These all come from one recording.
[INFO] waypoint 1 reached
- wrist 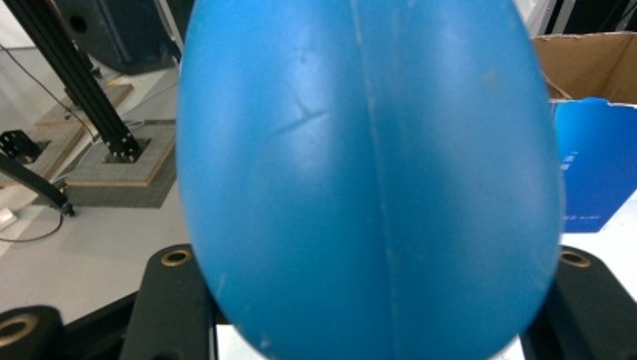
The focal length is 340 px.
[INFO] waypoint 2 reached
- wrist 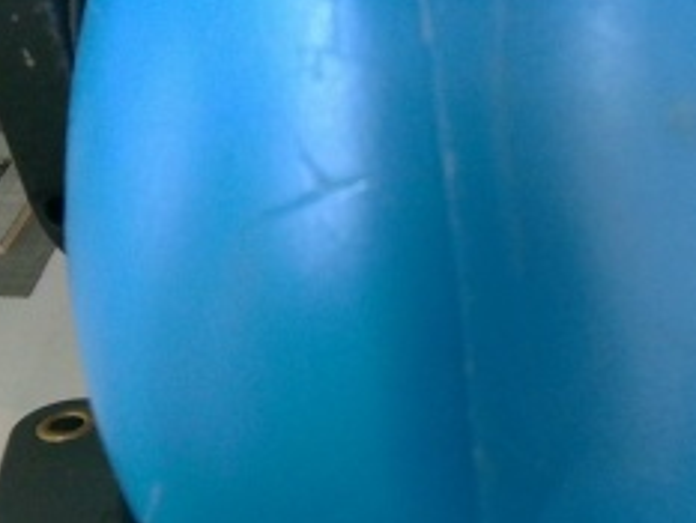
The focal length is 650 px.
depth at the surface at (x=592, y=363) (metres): 0.05
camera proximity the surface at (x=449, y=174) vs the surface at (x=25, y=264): surface at (x=449, y=174)
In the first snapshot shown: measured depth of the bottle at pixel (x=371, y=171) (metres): 0.05
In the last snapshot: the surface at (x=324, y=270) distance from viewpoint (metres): 0.05
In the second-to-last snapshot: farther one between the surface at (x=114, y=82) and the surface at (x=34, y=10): surface at (x=114, y=82)
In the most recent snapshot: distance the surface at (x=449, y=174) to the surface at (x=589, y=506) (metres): 0.03
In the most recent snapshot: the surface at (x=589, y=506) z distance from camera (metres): 0.05
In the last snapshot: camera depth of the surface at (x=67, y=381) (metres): 1.18
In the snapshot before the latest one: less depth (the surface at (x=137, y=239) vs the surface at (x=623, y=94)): surface at (x=623, y=94)
